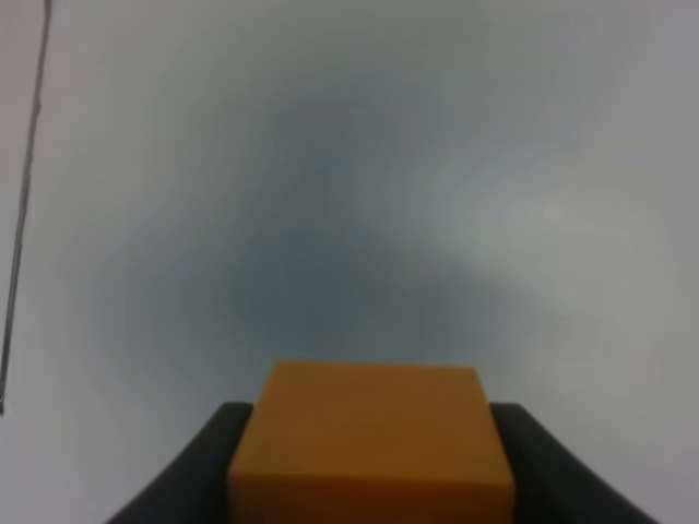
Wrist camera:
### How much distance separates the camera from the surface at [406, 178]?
roughly 10.5 inches

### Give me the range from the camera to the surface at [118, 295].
roughly 10.9 inches

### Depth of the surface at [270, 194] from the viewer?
roughly 10.6 inches

